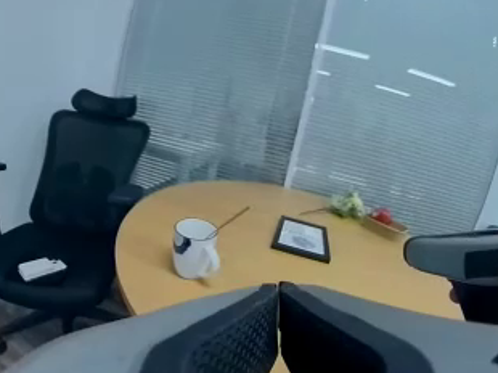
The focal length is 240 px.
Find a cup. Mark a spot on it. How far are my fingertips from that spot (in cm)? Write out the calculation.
Where the fingertips would meet: at (284, 276), depth ≈ 11.0 cm
Cup: at (195, 259), depth ≈ 38.7 cm
Forward = object depth - fingertip depth = 38.7 - 11.0 = 27.7 cm
Right of the fingertips ≈ -13.1 cm
Down from the fingertips ≈ 10.8 cm
Total distance = sqrt(forward^2 + right^2 + down^2) = sqrt(27.7^2 + (-13.1)^2 + 10.8^2) = 32.5 cm
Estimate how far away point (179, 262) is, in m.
0.394
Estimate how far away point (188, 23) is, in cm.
110.6
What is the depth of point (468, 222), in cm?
105.9
